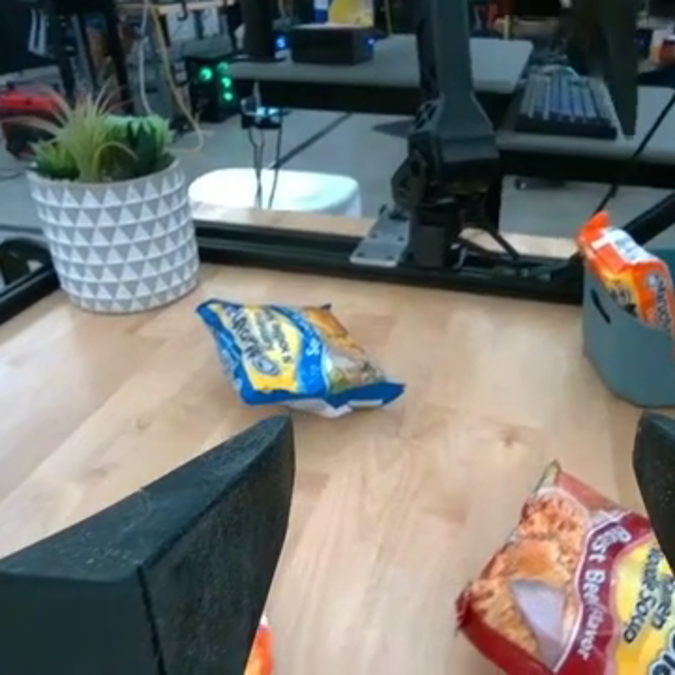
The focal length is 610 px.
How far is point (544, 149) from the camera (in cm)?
89.7
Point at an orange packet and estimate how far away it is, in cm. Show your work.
Position in the image: (629, 287)
Edges: (619, 303), (659, 259)
Span in the image = √((659 - 619)² + (303 - 259)²) = 59 px
Real span ≈ 4.1 cm
Distance = focal length · real span / span in the image = 610 · 4.1 / 59 = 42.4 cm
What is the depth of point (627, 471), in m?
0.410
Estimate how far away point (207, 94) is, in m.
4.369
